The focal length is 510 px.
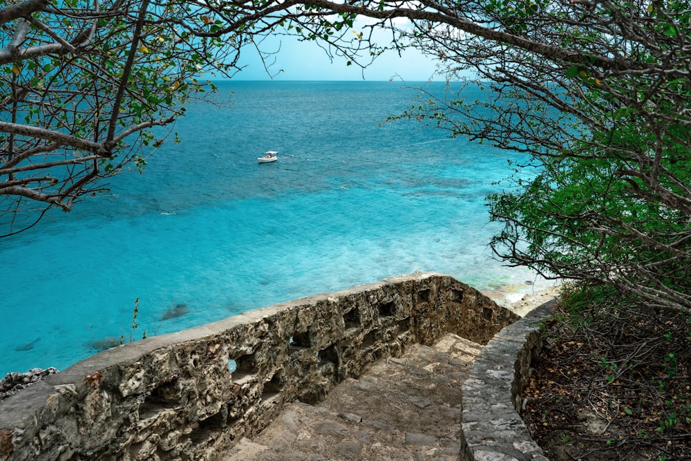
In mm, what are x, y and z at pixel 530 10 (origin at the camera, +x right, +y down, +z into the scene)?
(1208, -1440, 3303)

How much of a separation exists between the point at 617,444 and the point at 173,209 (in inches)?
1105

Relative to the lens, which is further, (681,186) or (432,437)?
(432,437)

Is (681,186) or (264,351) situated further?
(264,351)

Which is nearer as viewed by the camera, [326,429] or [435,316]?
[326,429]

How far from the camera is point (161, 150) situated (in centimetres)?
4881

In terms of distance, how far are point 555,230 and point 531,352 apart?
2391 mm

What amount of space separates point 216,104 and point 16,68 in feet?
8.34

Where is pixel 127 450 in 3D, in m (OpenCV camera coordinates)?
(-1.53, 1.55, 3.55)

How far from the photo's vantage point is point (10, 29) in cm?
522

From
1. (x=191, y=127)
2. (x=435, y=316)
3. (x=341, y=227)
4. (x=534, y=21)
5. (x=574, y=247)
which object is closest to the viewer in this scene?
(x=534, y=21)

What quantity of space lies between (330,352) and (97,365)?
3241mm

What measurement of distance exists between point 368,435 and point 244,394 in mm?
1311

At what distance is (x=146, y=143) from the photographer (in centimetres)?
615

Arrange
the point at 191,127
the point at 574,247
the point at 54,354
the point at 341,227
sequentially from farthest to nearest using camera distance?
the point at 191,127
the point at 341,227
the point at 54,354
the point at 574,247

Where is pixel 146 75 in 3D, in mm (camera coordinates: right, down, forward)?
(-2312, -1801, 5883)

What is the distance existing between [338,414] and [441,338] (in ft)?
13.0

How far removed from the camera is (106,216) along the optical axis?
27.6 meters

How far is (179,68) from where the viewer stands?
6188 millimetres

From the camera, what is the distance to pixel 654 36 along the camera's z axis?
300cm

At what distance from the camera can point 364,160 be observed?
44.9m

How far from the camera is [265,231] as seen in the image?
26562 mm

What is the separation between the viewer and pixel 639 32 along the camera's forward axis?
2785 millimetres
